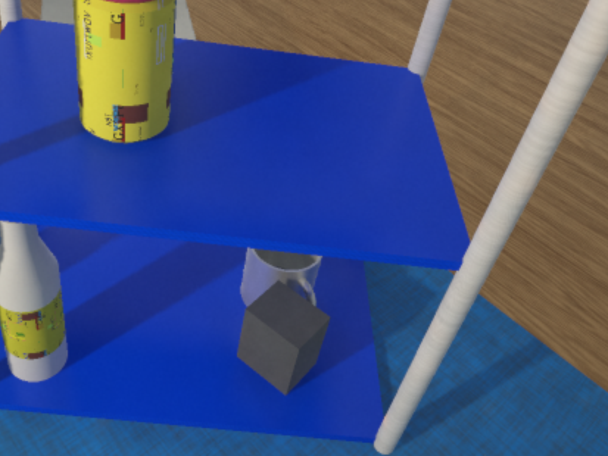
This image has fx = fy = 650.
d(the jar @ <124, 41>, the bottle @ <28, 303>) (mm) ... 263
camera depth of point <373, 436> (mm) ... 697
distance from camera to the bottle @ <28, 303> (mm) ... 581
